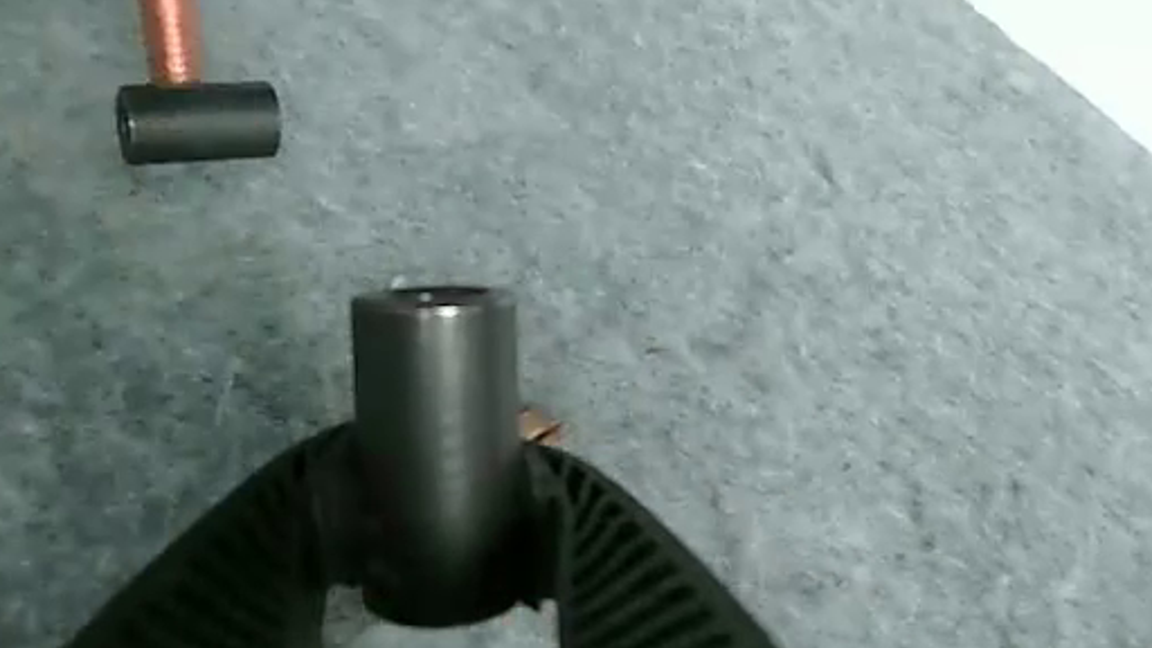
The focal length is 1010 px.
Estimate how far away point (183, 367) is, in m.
0.198
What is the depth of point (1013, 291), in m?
0.310
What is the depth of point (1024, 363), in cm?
29.2
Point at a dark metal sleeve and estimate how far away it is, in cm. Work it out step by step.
Position in the image: (437, 394)
Edge pixels: (356, 459), (520, 454)
Span in the image = √((520 − 356)² + (459 − 454)²) = 164 px
True span ≈ 1.9 cm
Distance = focal length × true span / span in the image = 1010 × 1.9 / 164 = 11.7 cm
